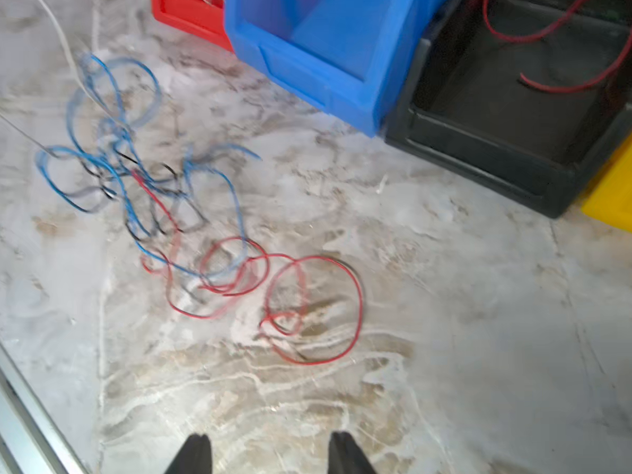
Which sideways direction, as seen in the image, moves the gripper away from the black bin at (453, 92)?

left

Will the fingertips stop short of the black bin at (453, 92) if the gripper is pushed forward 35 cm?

No.

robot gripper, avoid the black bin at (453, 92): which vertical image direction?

down

